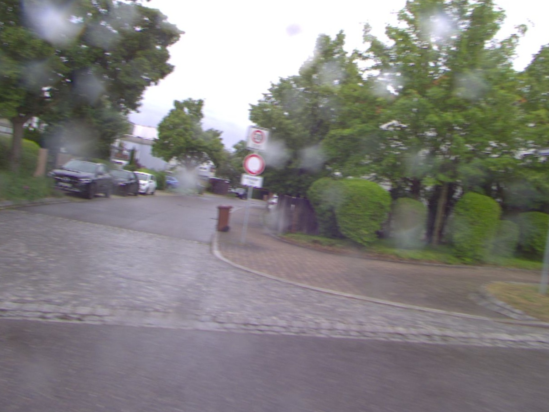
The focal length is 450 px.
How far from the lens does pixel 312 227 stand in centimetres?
1769

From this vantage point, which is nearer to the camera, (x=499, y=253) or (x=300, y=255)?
(x=300, y=255)

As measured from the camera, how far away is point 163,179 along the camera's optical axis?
1877 inches

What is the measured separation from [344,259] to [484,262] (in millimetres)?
4497

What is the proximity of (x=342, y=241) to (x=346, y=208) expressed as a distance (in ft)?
4.73

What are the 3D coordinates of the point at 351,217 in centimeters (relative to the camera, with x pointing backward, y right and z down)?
(-1441, 247, 35)

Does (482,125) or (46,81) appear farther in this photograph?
(482,125)

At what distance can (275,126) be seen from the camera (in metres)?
21.1

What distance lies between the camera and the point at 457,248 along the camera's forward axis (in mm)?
13780

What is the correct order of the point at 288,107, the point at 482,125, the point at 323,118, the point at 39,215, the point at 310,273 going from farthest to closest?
the point at 288,107 > the point at 323,118 > the point at 482,125 > the point at 39,215 > the point at 310,273

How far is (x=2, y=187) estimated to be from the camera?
42.2 ft

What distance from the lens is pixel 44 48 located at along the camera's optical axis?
1147 centimetres

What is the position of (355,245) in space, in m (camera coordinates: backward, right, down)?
(-14.54, 2.65, 1.25)

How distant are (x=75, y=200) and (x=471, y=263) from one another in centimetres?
1534

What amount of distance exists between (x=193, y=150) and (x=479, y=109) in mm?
34033

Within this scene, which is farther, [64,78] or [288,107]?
[288,107]

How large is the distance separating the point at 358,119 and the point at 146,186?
18.5 meters

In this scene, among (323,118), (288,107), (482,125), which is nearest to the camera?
(482,125)

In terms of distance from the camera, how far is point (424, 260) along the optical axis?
534 inches

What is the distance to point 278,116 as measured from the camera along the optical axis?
19.6 metres

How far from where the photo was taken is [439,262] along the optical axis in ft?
44.2

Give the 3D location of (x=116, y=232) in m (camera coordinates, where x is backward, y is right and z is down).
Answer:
(-11.59, -3.98, 0.65)

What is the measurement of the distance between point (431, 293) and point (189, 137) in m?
37.7
